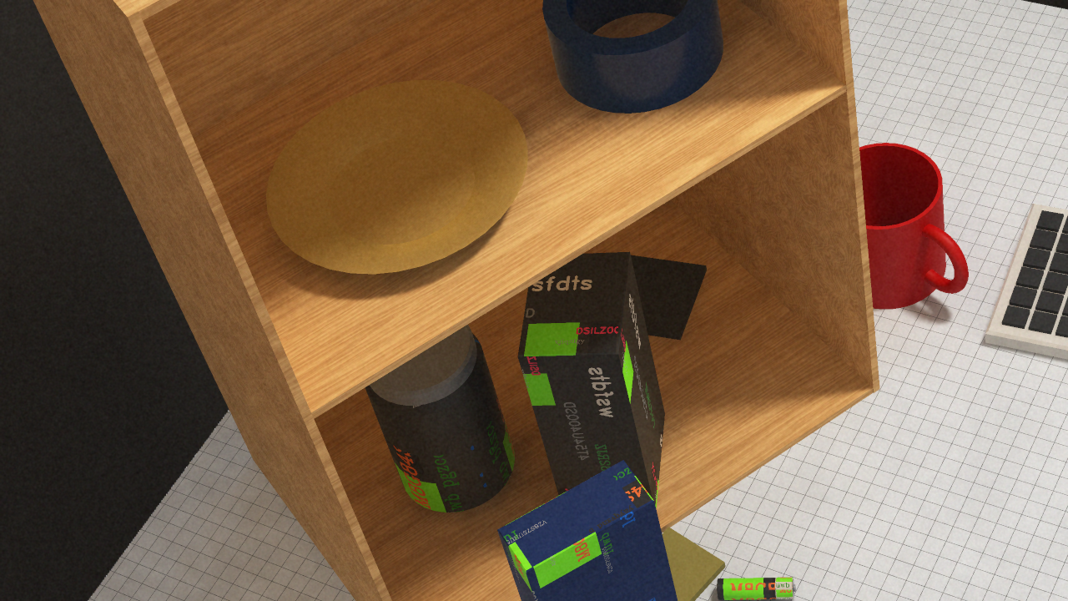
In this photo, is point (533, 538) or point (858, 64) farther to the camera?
point (858, 64)

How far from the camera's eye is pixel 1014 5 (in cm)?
166.7

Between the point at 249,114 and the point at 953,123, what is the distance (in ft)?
1.949

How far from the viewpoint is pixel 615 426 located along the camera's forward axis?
4.340ft

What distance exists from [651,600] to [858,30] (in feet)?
2.038

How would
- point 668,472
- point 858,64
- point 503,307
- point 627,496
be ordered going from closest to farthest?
point 627,496 → point 668,472 → point 503,307 → point 858,64

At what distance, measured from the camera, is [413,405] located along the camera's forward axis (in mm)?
1333

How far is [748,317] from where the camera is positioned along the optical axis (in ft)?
4.901

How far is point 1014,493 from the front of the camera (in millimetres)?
1359

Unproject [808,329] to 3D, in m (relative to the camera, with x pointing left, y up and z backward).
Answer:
(-0.201, -0.021, -1.476)

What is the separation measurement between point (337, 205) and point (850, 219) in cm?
33.7

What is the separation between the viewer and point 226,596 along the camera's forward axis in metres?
1.421

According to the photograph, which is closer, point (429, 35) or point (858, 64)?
point (429, 35)

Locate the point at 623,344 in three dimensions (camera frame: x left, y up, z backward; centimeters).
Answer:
(-5.7, -2.8, -128.5)

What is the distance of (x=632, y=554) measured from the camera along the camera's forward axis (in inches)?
47.91

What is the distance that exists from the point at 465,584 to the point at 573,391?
6.94 inches

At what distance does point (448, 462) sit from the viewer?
1376 mm
